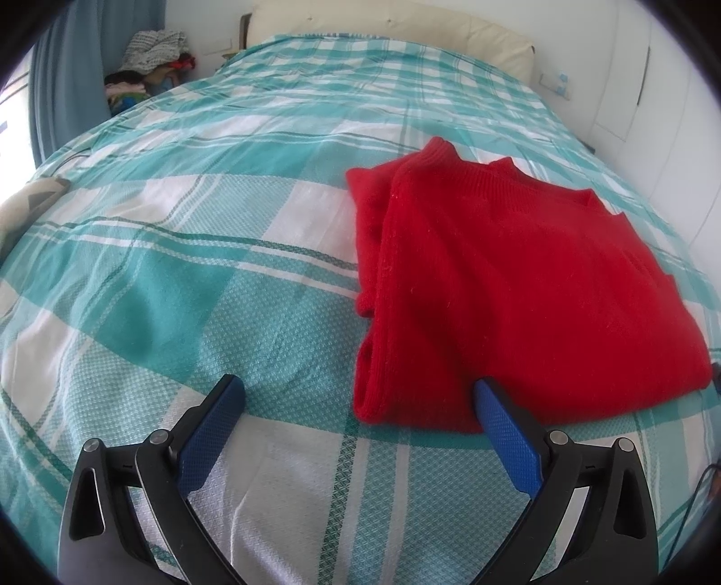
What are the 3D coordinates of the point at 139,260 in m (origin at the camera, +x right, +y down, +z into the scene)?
(-0.142, -0.025, 0.141)

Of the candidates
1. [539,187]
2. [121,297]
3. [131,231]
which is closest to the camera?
[121,297]

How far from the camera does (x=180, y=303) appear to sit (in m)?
0.12

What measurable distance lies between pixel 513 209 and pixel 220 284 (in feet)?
0.70

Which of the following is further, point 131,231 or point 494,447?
point 131,231

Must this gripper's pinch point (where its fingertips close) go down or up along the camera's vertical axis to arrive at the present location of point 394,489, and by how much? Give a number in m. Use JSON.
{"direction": "down", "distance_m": 0.033}

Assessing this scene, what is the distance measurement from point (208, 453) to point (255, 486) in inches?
0.84

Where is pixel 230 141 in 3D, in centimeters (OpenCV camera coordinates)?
(-14.4, -18.0, 25.7)

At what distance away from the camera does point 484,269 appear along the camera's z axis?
5.34 inches

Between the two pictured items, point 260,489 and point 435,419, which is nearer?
point 260,489

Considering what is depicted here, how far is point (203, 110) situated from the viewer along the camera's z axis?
1.271 ft

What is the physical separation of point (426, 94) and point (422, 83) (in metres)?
0.23

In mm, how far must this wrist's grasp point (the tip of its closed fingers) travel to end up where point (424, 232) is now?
79

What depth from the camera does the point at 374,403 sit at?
9.9 cm

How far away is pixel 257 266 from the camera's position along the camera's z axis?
0.478 feet

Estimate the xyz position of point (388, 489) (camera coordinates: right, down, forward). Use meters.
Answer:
(0.011, 0.068, 0.082)

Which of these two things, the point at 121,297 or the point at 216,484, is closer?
the point at 216,484

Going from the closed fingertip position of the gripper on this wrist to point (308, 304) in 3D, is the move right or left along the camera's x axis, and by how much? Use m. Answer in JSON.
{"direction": "left", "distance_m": 0.023}

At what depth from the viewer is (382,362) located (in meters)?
0.11

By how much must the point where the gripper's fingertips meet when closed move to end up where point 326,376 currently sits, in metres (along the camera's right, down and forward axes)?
(-0.012, -0.003, -0.021)

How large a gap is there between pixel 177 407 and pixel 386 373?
0.09 metres

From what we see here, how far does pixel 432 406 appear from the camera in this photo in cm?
10.1

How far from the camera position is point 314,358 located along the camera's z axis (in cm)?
11.4

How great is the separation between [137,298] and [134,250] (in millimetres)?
51

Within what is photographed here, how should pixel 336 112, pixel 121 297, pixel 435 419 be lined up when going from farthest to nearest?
pixel 336 112, pixel 121 297, pixel 435 419

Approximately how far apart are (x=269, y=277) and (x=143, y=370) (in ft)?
0.27

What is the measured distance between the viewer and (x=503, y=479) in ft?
0.28
